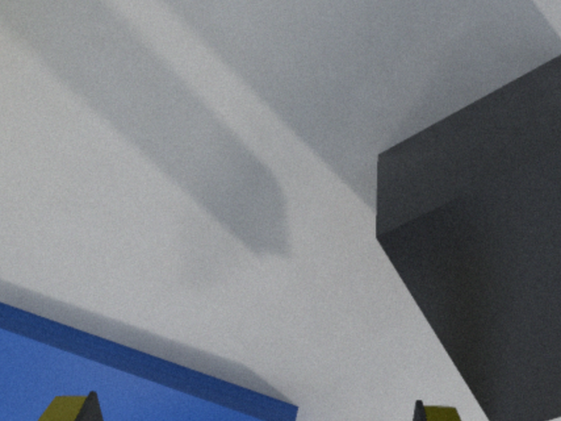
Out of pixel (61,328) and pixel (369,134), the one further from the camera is pixel (61,328).
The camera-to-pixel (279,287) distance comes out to 11.7 cm.
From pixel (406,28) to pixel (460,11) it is 1.0 cm.
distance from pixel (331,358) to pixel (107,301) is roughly 5.8 cm
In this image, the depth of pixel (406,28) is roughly 9.0 cm.
